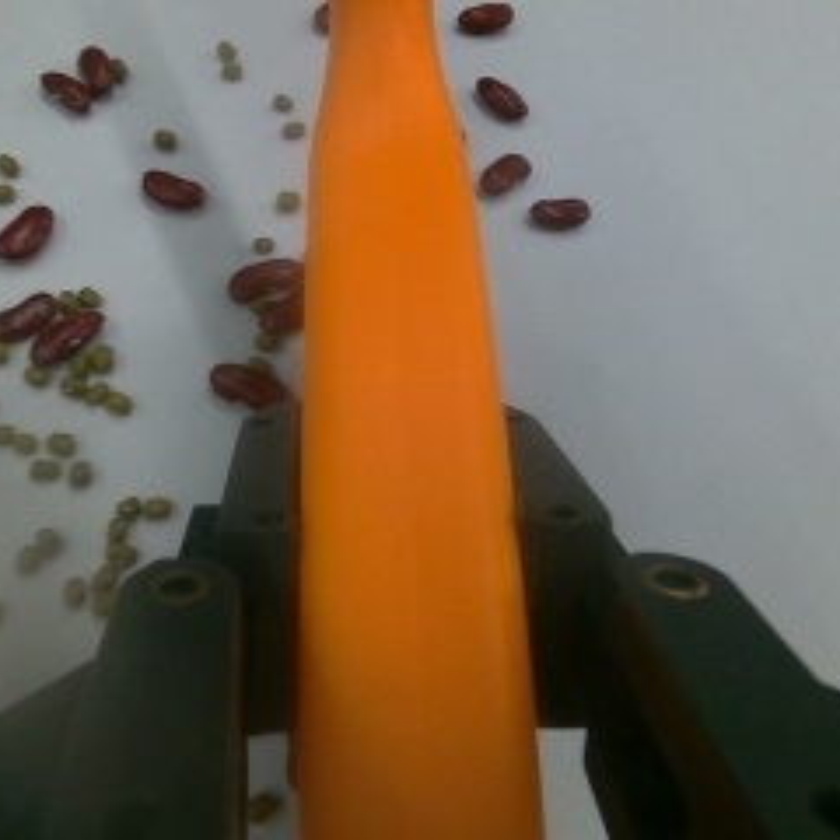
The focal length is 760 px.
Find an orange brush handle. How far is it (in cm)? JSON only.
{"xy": [414, 649], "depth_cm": 7.0}
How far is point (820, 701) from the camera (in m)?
0.054
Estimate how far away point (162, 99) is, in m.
0.191
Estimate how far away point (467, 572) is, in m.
0.073
